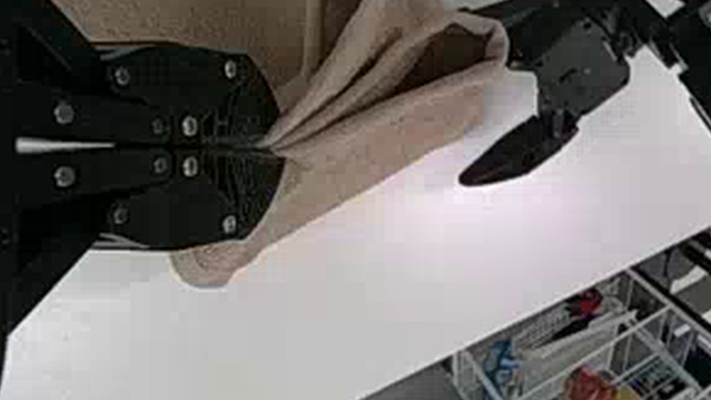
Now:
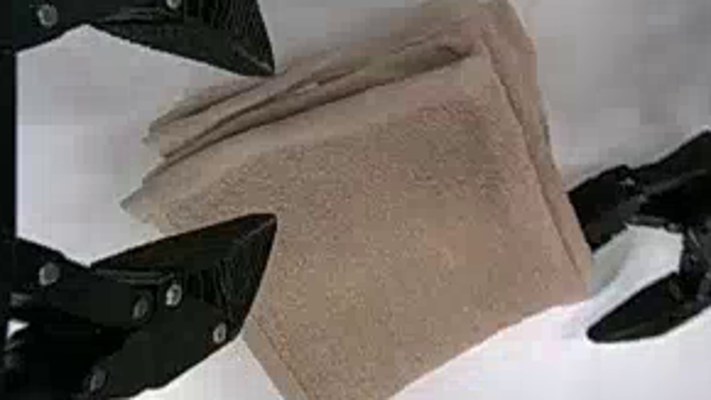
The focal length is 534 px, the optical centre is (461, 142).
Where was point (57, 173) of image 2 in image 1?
out of view
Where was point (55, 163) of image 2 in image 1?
out of view
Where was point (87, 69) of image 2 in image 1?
out of view
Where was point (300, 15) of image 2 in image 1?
out of view
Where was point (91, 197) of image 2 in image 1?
out of view
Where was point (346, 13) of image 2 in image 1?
out of view
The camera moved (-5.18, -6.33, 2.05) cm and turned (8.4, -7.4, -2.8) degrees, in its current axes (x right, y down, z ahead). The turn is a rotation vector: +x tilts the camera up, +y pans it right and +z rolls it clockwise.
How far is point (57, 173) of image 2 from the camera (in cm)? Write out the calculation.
In image 1: out of view, so can't triangulate
Estimated depth ≈ 23.5 cm
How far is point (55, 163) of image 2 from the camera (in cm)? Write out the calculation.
In image 1: out of view, so can't triangulate
Estimated depth ≈ 23.4 cm
